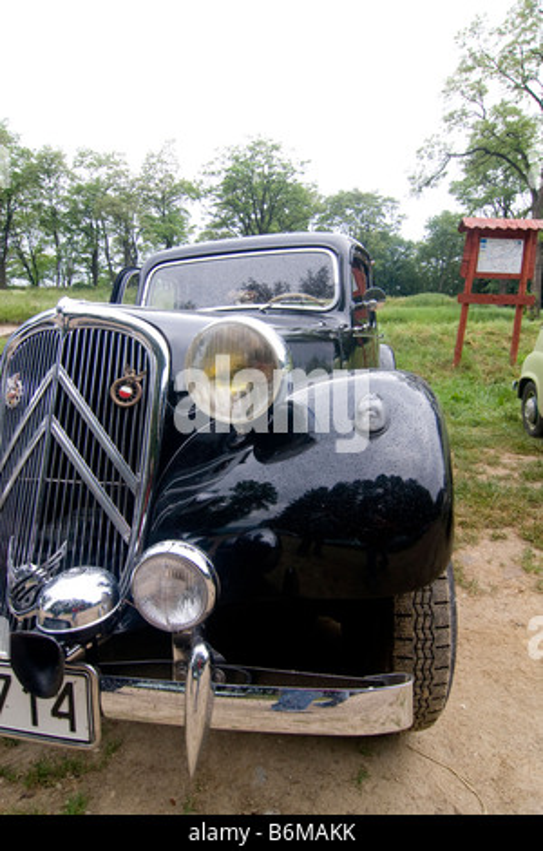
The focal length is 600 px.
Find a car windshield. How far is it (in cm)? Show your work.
Position in the image: (247, 281)
Edge pixels: (145, 286), (337, 276)
Apparent size = sqrt((337 - 145)^2 + (286 - 276)^2) = 192 px
True size: about 92.4 cm
Distance from the camera = focal length * true size / apparent size = 600 * 92.4 / 192 = 288.8 cm
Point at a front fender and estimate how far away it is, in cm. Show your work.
Position in the image: (321, 497)
Edge pixels: (154, 533), (447, 471)
Apparent size = sqrt((447 - 154)^2 + (533 - 471)^2) = 299 px
True size: about 69.5 cm
Distance from the camera = focal length * true size / apparent size = 600 * 69.5 / 299 = 139.5 cm
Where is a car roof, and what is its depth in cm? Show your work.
Position in the image: (254, 245)
Edge pixels: (143, 263), (359, 243)
Apparent size = sqrt((359 - 143)^2 + (263 - 243)^2) = 217 px
True size: about 105.9 cm
Distance from the camera = focal length * true size / apparent size = 600 * 105.9 / 217 = 292.8 cm
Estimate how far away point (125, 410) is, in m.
1.624
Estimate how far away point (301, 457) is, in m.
1.467
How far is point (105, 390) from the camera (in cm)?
163.2
